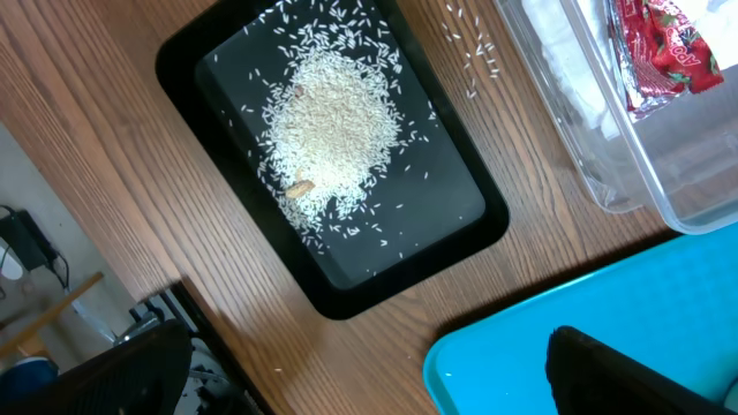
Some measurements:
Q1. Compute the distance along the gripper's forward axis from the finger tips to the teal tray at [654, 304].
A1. Looks like 20.5 centimeters.

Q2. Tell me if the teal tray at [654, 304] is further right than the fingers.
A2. yes

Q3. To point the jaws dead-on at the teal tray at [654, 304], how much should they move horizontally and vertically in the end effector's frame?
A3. Move 27.0 centimeters right and 16.4 centimeters down.

